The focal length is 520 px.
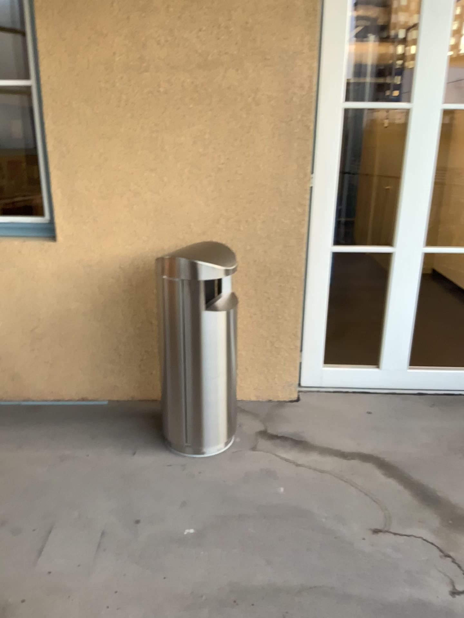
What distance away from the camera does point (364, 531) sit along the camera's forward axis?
2.14m

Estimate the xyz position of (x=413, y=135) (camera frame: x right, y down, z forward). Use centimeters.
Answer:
(101, -93, 287)

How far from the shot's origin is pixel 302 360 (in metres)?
3.29

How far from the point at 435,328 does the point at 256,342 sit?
2009 mm

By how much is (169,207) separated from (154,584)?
5.94 ft

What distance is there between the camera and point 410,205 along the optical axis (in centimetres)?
293

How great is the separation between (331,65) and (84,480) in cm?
243

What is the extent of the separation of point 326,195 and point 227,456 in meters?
1.54

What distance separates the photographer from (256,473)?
2504mm

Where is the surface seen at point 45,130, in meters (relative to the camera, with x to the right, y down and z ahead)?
(-0.99, -0.92, 2.76)

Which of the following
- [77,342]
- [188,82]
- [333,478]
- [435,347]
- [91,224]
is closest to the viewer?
[333,478]

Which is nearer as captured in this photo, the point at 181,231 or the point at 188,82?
the point at 188,82

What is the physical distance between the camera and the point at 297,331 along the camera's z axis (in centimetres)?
318

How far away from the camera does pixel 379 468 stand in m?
2.55

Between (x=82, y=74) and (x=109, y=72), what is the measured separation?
14cm

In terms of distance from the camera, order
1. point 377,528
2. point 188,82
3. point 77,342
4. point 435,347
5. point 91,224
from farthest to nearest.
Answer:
1. point 435,347
2. point 77,342
3. point 91,224
4. point 188,82
5. point 377,528

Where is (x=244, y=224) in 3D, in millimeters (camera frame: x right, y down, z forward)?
(72, -429, 2859)

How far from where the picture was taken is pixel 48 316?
9.98ft

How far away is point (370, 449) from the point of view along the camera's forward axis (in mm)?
2699

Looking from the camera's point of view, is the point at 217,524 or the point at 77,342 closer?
the point at 217,524

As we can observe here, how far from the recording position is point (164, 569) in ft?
6.39

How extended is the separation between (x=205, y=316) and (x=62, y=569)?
1.17 m

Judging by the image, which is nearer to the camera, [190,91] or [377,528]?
[377,528]
